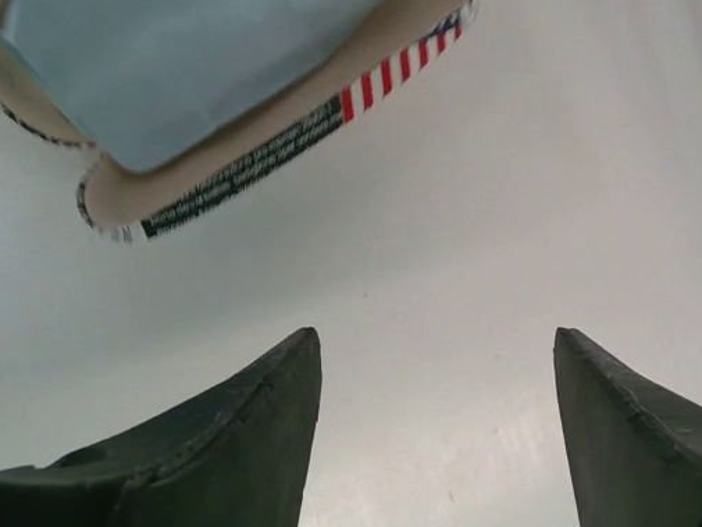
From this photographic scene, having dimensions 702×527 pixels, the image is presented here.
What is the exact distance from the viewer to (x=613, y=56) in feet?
0.867

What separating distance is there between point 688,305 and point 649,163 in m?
0.071

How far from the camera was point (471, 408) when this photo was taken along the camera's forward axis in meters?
0.255

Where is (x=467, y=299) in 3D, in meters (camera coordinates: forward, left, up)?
(0.256, -0.051, -0.016)

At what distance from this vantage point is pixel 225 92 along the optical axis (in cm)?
23.5

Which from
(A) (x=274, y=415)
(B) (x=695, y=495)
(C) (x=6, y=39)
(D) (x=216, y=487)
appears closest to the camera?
(B) (x=695, y=495)

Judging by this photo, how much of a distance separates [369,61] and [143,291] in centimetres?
12.1

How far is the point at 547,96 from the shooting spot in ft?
0.856

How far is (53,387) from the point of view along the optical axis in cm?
24.0

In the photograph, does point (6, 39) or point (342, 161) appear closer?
point (6, 39)

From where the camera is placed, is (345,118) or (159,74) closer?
(345,118)

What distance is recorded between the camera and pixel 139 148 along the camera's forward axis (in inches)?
9.14

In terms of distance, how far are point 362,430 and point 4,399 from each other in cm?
13.1

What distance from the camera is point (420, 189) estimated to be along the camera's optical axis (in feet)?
0.835

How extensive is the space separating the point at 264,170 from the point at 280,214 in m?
0.050

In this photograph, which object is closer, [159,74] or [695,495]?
[695,495]

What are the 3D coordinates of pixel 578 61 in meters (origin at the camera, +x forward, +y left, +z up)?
(0.263, -0.104, 0.092)

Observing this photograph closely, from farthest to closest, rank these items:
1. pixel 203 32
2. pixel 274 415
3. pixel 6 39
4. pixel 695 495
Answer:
pixel 203 32 → pixel 6 39 → pixel 274 415 → pixel 695 495

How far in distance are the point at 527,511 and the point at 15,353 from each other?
215 mm

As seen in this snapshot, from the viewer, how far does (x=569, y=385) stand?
0.415ft

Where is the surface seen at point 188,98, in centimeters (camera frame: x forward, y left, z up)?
(23.3, 5.8, 6.1)

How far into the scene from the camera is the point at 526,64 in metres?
0.260

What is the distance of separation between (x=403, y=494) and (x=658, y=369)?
0.132m
